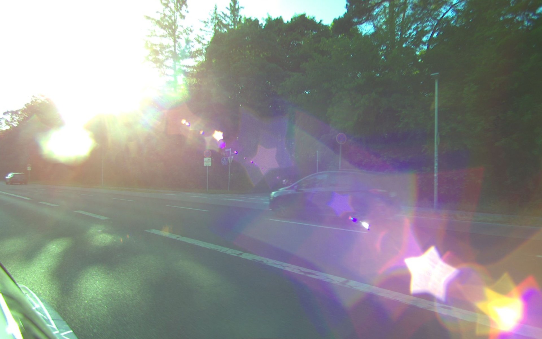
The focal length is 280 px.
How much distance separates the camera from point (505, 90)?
42.7ft

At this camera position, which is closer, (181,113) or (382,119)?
(382,119)

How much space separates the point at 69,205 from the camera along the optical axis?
1375 centimetres

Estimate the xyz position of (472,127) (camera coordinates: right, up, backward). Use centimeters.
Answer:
(938, 181, -1281)

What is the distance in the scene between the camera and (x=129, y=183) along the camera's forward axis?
33.9 m

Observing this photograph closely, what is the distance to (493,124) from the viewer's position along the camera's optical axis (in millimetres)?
11890

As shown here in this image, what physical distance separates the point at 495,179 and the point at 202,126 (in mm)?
21415

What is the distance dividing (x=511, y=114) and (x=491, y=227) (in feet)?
22.8

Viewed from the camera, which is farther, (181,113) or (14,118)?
(14,118)

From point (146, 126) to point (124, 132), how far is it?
175 inches

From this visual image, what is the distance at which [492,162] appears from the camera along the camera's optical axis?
1297 cm

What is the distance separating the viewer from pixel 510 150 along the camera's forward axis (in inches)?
467

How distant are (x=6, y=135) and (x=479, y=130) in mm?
92304

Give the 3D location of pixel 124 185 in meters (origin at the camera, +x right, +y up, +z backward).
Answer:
(-17.61, -1.99, -34.78)

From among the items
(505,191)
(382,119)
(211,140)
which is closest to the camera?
(505,191)

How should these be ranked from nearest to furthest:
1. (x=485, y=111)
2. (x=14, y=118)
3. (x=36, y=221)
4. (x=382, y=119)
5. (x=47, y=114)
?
(x=36, y=221), (x=485, y=111), (x=382, y=119), (x=47, y=114), (x=14, y=118)

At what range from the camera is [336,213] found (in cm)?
745

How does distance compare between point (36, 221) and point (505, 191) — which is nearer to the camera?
point (36, 221)

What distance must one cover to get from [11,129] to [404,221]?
99.8 m

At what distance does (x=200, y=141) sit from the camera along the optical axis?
2411cm

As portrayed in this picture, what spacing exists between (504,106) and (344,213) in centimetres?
1277

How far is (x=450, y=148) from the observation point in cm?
1232

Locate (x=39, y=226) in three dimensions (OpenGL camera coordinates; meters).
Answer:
(-6.54, -1.61, -8.11)
